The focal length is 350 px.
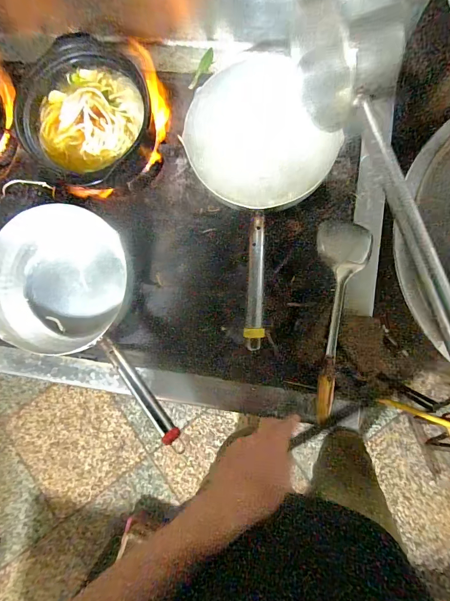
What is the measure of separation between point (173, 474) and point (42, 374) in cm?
91.5

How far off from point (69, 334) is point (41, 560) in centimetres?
134.8

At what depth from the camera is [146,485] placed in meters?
1.405

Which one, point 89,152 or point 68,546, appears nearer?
point 89,152

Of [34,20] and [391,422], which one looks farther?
[391,422]

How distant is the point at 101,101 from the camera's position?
1.949ft

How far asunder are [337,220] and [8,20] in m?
0.733

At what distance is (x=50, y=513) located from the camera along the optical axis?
1403 mm

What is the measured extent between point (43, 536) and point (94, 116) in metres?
1.587

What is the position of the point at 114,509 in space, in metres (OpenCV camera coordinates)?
(-0.444, 0.840, 1.411)

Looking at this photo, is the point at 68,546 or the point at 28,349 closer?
the point at 28,349

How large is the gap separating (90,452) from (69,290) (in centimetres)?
103.1

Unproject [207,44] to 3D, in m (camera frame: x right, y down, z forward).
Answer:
(-0.033, -0.491, 0.670)

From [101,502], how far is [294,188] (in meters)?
1.433

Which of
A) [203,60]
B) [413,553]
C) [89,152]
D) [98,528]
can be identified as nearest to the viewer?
[89,152]

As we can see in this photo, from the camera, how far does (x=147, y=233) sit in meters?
0.625

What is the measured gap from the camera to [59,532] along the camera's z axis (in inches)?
55.64

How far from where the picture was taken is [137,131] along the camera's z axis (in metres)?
0.584

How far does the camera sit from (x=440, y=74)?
571mm

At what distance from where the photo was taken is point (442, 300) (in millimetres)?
356

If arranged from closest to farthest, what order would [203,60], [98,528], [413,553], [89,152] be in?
[89,152] < [203,60] < [413,553] < [98,528]

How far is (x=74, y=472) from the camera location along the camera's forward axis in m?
1.407

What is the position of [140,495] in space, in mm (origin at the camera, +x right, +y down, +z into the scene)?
(-340, 780, 1406)
